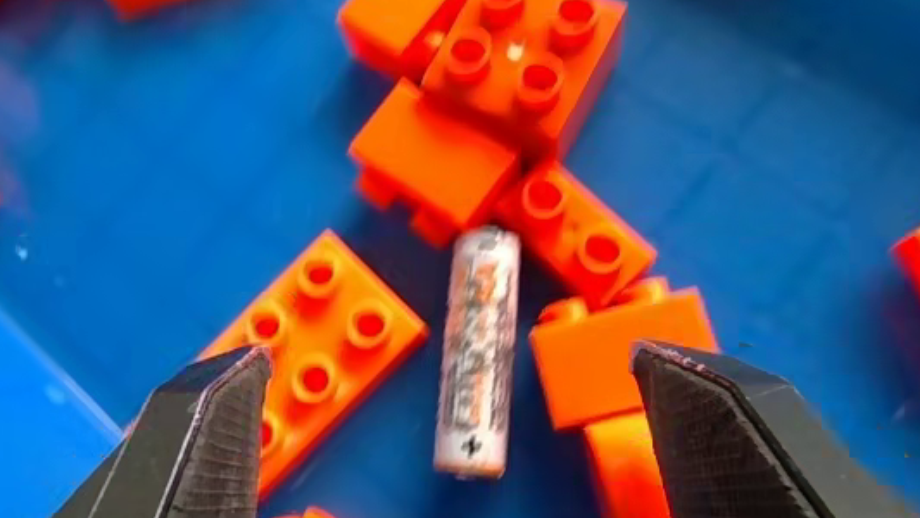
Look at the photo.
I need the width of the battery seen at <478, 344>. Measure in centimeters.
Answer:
1.3
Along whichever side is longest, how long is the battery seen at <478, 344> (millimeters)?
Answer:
47
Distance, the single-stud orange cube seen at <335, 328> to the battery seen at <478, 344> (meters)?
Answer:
0.030
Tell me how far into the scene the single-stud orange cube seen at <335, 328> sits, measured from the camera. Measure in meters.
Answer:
0.135
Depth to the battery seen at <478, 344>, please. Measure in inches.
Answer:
4.8
